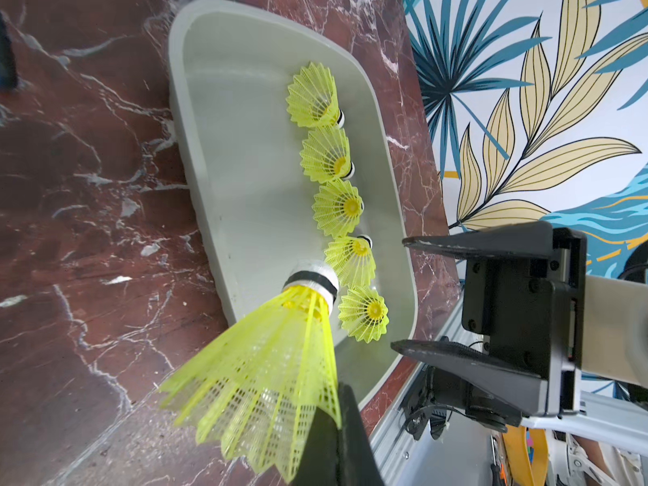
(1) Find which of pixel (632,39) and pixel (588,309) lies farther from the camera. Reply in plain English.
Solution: Between pixel (632,39) and pixel (588,309), the one lying at greater depth is pixel (632,39).
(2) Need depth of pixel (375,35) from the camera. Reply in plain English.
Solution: From the lens, pixel (375,35) is about 496 millimetres away.
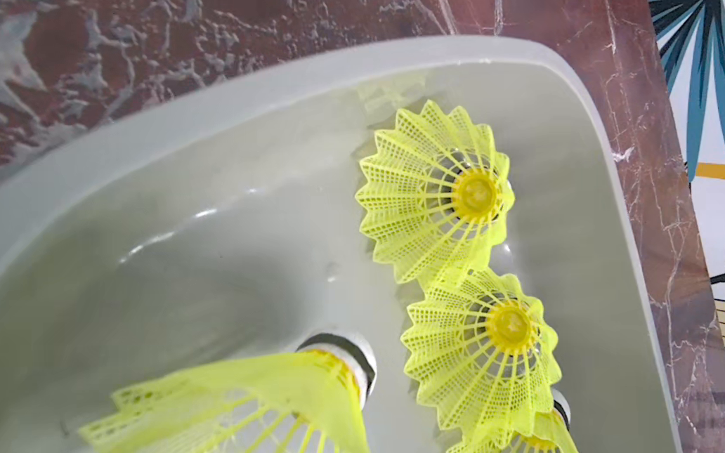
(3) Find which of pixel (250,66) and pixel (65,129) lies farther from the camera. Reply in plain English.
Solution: Between pixel (250,66) and pixel (65,129), the one lying at greater depth is pixel (250,66).
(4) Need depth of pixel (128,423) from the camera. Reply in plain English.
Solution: From the lens, pixel (128,423) is about 125 millimetres away.
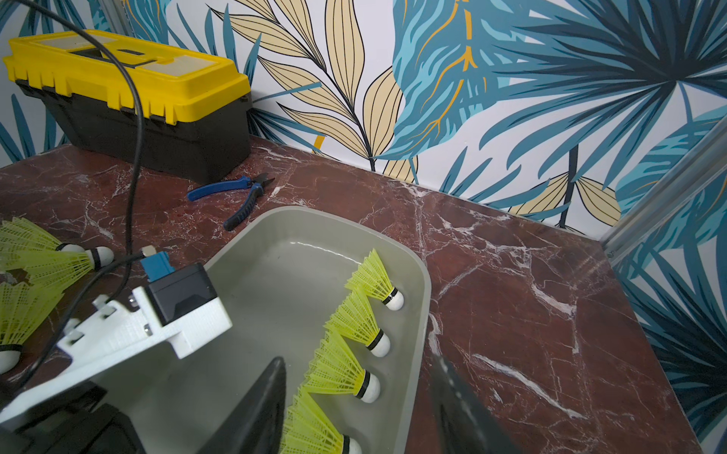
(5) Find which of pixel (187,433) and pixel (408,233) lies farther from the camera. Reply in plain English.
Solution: Between pixel (187,433) and pixel (408,233), the one lying at greater depth is pixel (408,233).
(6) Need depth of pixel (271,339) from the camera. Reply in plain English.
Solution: From the lens, pixel (271,339) is about 310 millimetres away.
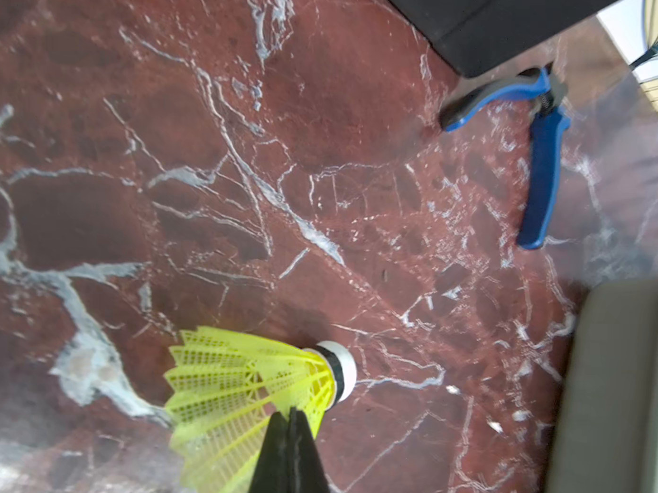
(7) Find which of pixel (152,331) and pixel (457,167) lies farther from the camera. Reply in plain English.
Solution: Between pixel (152,331) and pixel (457,167), the one lying at greater depth is pixel (457,167).
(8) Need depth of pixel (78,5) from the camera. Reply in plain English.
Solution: From the lens, pixel (78,5) is about 115 millimetres away.
